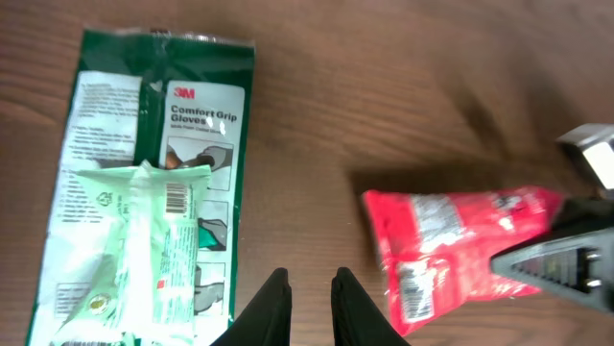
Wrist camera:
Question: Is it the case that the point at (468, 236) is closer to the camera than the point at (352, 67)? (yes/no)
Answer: yes

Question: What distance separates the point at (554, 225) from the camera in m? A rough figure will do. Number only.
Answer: 0.24

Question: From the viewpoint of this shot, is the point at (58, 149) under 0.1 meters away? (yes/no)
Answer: no

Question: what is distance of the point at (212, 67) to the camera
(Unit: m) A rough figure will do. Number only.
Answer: 0.26

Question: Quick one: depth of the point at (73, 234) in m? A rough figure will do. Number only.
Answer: 0.22

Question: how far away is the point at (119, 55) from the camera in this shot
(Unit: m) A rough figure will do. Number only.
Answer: 0.25

